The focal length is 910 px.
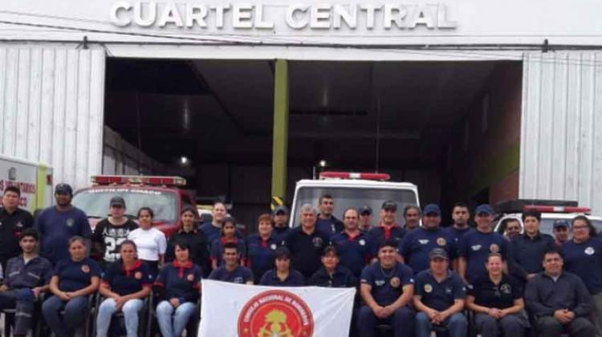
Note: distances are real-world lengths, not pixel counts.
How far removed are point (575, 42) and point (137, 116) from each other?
53.5 ft

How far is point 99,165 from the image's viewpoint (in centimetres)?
1855

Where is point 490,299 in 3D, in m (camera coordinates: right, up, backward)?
(2.02, -1.40, -9.70)

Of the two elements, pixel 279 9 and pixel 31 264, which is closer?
pixel 31 264

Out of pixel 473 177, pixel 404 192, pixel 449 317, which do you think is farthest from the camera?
pixel 473 177

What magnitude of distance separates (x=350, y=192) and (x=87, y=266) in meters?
3.58

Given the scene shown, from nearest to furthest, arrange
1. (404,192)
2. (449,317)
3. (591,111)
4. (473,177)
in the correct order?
(449,317) → (404,192) → (591,111) → (473,177)

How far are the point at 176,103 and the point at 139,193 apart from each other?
15.6m

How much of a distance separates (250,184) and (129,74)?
47.0ft

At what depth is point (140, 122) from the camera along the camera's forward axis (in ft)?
106

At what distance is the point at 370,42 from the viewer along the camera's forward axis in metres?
18.2

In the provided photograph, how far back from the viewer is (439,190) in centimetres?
3650

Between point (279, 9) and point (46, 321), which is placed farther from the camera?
point (279, 9)

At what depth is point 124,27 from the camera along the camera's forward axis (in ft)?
60.7

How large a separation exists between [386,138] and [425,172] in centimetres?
340

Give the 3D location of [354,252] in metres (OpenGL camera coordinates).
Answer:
(0.60, -0.95, -10.30)

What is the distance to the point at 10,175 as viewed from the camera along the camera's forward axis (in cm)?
1561

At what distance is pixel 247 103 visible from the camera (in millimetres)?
28250

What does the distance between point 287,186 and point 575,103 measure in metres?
19.1

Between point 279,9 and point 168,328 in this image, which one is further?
point 279,9

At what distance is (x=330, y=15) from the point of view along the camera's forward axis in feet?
59.7

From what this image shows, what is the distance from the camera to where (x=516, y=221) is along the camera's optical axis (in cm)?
1109

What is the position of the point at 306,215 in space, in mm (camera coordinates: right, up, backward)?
(58, -524, -10148)
